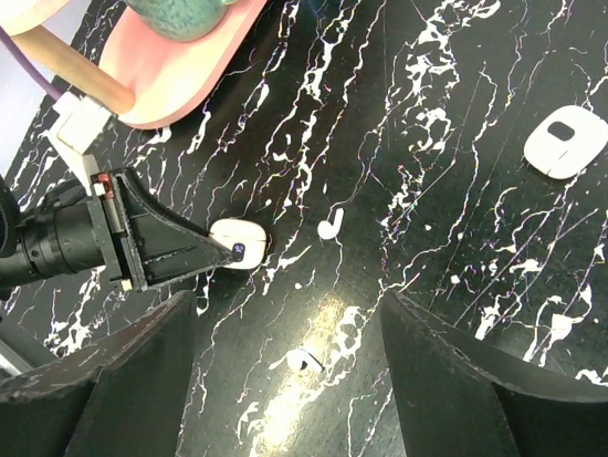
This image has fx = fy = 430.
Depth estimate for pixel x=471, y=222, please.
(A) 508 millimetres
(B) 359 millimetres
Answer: (B) 359 millimetres
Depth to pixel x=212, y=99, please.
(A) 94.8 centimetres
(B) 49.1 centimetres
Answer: (B) 49.1 centimetres
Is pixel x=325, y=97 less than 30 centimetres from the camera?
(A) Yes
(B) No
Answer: (B) No
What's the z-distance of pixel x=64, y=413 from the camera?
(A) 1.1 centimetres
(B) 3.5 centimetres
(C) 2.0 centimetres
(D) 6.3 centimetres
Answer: (D) 6.3 centimetres
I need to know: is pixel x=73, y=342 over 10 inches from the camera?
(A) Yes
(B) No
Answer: (A) Yes
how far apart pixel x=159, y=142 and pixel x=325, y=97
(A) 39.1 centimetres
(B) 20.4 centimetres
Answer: (B) 20.4 centimetres
